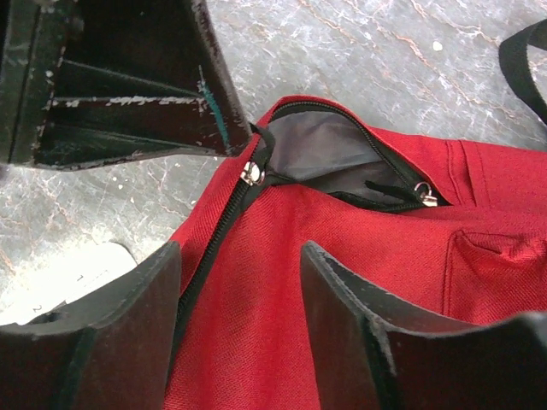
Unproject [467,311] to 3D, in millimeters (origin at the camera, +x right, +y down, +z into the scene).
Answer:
(97, 54, 194)

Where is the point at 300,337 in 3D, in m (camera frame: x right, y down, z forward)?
(0.013, 0.068, 0.190)

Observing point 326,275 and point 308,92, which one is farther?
point 308,92

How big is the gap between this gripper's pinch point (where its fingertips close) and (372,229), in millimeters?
90

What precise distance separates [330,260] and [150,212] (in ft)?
0.602

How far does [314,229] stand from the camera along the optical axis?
0.684ft

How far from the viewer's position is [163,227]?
0.267 meters

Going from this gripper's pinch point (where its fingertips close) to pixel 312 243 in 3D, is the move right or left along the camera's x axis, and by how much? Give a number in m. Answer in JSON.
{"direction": "right", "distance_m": 0.028}

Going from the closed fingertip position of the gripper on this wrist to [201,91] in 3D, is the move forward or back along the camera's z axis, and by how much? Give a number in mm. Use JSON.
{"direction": "back", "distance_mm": 36}

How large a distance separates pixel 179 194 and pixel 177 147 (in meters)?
0.149

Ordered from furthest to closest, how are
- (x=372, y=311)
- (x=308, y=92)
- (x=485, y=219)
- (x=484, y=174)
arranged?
1. (x=308, y=92)
2. (x=484, y=174)
3. (x=485, y=219)
4. (x=372, y=311)

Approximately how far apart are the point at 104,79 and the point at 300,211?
5.35 inches

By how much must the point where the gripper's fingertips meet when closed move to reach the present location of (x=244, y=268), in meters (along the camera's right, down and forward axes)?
(-0.001, 0.014, 0.031)

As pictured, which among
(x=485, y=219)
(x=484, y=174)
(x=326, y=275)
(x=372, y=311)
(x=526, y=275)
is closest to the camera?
(x=372, y=311)

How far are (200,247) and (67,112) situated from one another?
7.1 cm

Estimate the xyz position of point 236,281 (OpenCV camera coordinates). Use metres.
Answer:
(-0.018, 0.037, 0.178)

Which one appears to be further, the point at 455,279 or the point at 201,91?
the point at 455,279

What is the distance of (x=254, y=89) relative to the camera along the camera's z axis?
11.07 inches

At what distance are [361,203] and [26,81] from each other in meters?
0.190

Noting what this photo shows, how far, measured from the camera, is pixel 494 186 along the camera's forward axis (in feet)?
0.800

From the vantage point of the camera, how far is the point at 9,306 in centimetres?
25.1

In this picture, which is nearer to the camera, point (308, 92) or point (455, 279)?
point (455, 279)

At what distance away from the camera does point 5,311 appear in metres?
0.251

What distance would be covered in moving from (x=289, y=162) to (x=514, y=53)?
0.217m

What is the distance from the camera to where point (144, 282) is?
0.096m

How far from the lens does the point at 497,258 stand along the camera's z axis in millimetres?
183

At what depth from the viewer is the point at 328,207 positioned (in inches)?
8.45
